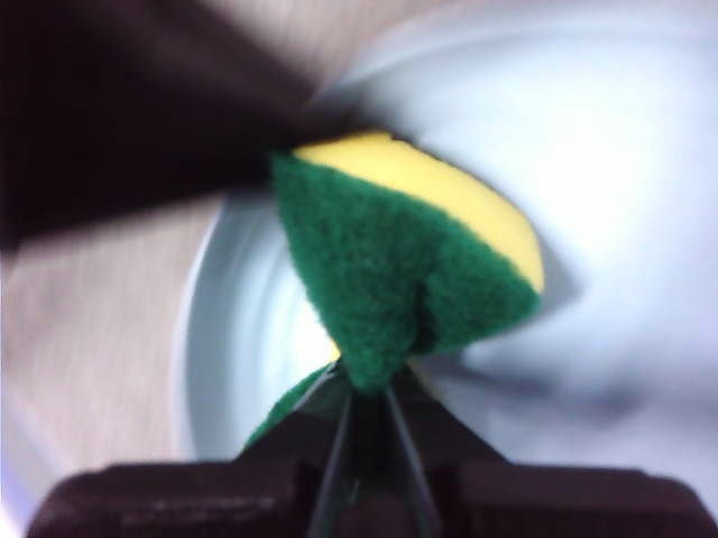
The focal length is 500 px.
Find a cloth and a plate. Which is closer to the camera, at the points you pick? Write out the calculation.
Cloth: at (405, 258), depth ≈ 13.7 cm
Plate: at (628, 214), depth ≈ 17.2 cm
Comparison: 13.7 < 17.2
Answer: cloth
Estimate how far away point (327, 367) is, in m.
0.139
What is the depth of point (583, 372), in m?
0.185
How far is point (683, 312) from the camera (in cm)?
17.0
